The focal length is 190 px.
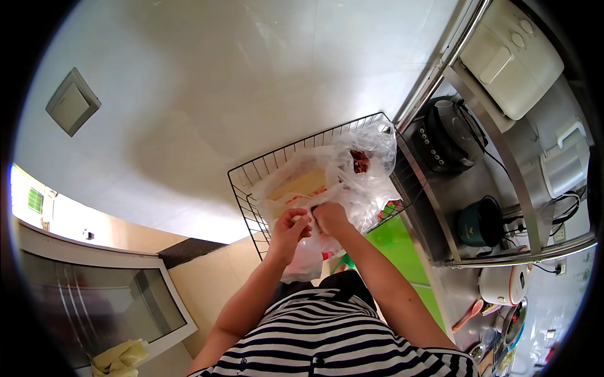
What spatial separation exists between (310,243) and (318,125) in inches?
11.88

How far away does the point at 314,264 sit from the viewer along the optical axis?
1.603 ft

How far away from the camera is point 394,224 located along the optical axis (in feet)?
3.76

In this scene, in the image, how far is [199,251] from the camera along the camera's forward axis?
4.083ft

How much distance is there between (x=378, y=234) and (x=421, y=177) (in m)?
0.76

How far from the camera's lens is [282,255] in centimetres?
36.3

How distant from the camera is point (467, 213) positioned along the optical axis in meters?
0.48

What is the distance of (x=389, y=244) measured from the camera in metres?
1.31

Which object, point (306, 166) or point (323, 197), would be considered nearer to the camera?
point (323, 197)

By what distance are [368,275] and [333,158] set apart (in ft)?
1.00

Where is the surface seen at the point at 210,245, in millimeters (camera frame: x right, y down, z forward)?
(-691, 395, 1221)

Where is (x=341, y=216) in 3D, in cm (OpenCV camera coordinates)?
(8.5, 6.8, 48.1)

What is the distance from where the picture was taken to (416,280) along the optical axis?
1.63 meters

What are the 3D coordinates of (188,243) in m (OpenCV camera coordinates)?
(-0.899, 0.406, 1.224)

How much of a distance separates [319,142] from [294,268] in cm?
34.3

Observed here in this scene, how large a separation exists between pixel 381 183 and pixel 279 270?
0.37m

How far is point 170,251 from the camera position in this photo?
1.12 metres

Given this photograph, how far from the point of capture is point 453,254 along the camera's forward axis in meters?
0.53

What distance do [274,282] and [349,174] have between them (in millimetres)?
321
